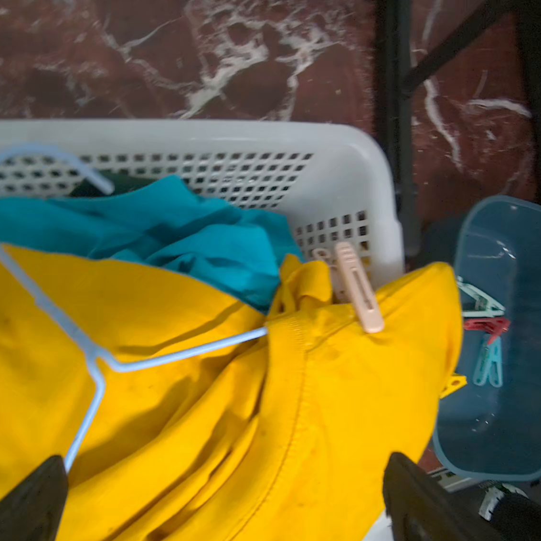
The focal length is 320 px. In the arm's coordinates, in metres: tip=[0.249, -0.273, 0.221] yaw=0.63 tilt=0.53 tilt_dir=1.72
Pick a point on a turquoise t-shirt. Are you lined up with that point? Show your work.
Turquoise t-shirt: at (164, 227)
Spot straight below the gripper: (184, 381)
Offset right in the picture ≈ -0.007 m
Offset up in the picture ≈ 0.087 m
Picture right, in the arm's axes = (cos(yaw), sin(yaw)) = (cos(0.63), sin(0.63)) = (0.808, 0.589)
Picture up, in the arm's axes = (-sin(yaw), cos(yaw)) = (-0.589, 0.808)
Move = offset right × picture right + offset up × picture up = -0.007 × (0.808, 0.589) + 0.087 × (-0.589, 0.808) = (-0.057, 0.066) m
New position = tip + move = (0.249, -0.273) + (-0.057, 0.066) = (0.192, -0.207) m
Length of the move = √((-0.057)² + 0.066²) = 0.087 m
Lined up (within 0.02 m)? 0.087 ≥ 0.02, so no
